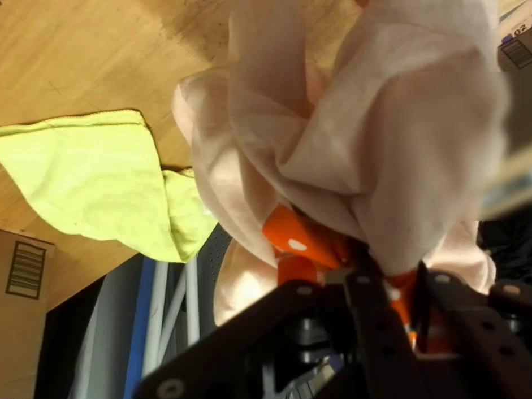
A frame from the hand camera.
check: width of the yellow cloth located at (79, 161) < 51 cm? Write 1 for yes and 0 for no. 1
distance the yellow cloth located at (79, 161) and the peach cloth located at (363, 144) 41.4 cm
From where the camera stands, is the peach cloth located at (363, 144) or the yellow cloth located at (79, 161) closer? the peach cloth
